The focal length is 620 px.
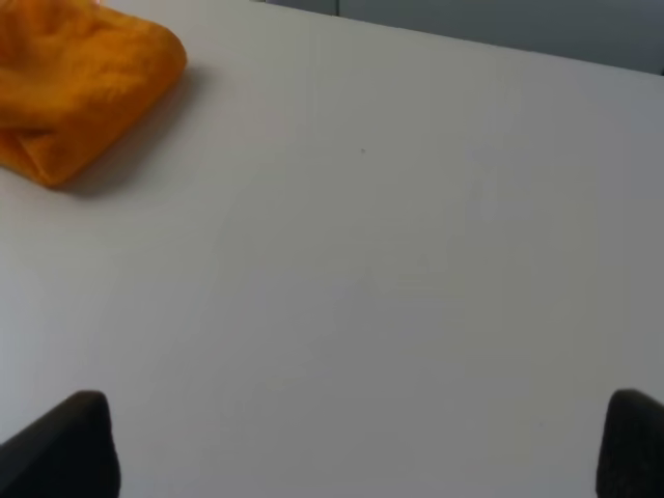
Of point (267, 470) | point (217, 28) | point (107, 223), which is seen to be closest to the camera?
point (267, 470)

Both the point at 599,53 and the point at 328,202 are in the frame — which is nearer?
the point at 328,202

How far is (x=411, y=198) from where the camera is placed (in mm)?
497

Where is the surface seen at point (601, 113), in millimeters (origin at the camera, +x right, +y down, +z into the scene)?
(241, -124, 561)

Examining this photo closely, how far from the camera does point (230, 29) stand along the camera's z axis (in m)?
0.635

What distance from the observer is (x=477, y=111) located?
562mm

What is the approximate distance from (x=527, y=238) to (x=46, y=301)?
0.351 metres

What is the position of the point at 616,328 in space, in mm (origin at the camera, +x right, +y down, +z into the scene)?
(193, 50, 426)

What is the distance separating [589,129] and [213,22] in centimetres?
37.9

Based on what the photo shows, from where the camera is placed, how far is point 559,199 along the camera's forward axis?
1.631ft

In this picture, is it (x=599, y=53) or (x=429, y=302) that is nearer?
(x=429, y=302)

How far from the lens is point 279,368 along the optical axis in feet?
1.334

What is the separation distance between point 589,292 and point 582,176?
0.378 feet

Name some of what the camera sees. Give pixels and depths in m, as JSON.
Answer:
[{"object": "towel", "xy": [73, 87], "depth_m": 0.498}]

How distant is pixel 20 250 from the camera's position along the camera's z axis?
46.5 centimetres

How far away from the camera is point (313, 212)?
48.8 centimetres

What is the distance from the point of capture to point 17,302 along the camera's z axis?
0.437m

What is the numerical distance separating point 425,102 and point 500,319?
232 mm
